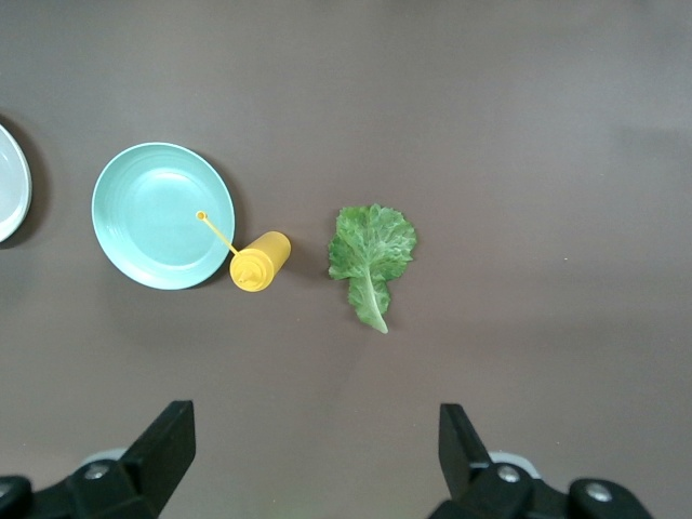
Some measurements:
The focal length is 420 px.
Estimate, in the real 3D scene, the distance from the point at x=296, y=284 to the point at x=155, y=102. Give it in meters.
Roughly 0.310 meters.
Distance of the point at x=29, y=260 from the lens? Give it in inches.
It's roughly 24.0 inches from the lens.
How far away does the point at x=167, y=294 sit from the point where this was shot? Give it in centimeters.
The camera is 60.9 centimeters from the point at x=167, y=294.
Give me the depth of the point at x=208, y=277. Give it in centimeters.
About 57.1 centimeters.
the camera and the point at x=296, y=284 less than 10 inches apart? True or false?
false
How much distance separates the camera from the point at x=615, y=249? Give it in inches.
22.0 inches or so.
